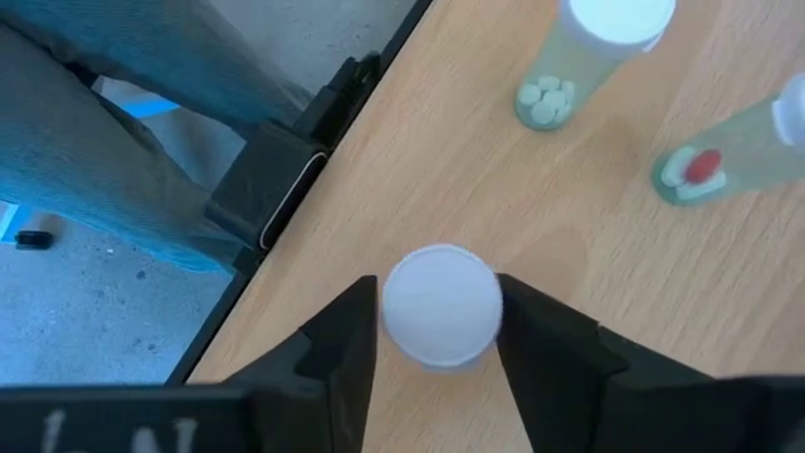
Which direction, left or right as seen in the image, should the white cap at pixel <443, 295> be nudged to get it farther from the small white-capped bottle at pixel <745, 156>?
left

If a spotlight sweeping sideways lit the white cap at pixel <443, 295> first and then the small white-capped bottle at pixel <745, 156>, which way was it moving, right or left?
right

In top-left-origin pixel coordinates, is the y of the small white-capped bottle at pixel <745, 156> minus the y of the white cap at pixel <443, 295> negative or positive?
negative

